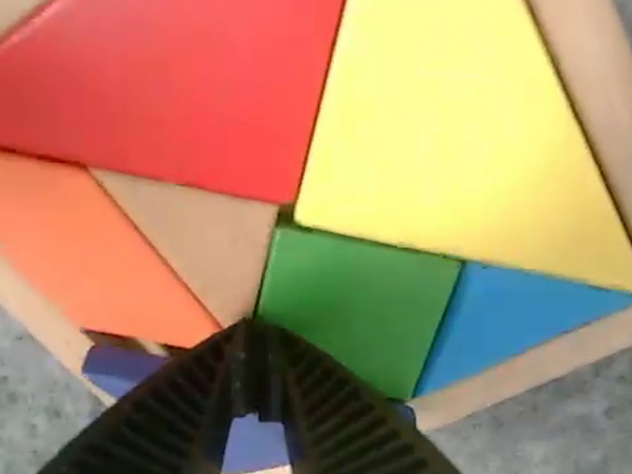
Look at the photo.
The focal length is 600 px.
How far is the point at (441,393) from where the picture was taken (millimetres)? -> 135
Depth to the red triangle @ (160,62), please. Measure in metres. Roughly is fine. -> 0.10
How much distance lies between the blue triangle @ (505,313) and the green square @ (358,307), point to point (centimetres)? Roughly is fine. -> 3
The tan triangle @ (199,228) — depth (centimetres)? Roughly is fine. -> 11
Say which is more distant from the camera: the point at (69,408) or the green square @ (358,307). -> point at (69,408)
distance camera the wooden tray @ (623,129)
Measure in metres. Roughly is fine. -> 0.11
